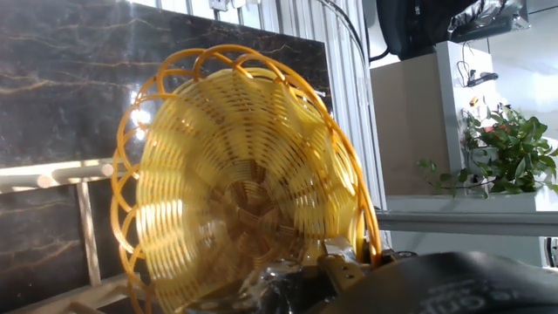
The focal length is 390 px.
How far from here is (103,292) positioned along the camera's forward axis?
36.7cm

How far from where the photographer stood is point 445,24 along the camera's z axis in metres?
2.210

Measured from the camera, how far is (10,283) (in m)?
0.323

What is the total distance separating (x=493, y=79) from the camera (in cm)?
212.1

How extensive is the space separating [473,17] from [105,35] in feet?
7.809

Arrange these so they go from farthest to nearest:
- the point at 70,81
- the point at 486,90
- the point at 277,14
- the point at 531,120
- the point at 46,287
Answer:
the point at 486,90 > the point at 531,120 > the point at 277,14 > the point at 70,81 > the point at 46,287

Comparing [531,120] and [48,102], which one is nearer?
[48,102]

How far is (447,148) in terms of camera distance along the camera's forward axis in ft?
6.282

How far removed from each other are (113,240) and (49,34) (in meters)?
0.202

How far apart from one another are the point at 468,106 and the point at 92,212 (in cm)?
202.2

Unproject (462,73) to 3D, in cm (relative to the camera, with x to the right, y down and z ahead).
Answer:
(90.0, -43.5, 200.8)

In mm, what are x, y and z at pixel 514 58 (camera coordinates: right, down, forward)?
(2171, -959, 3740)

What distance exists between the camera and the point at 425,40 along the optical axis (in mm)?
2292

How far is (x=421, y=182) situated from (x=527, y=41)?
2.611 m

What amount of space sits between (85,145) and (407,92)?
6.185 ft

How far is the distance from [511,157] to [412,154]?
0.437 m

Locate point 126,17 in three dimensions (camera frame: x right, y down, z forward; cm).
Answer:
(-16.9, -15.1, 42.4)

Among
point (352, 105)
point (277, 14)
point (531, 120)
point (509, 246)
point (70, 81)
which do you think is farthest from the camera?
point (531, 120)

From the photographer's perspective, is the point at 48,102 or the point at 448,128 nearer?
the point at 48,102

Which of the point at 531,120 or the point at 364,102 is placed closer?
the point at 364,102

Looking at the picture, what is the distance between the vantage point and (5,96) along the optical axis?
13.07 inches

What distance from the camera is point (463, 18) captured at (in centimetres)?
225.1

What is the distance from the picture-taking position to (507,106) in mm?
2089
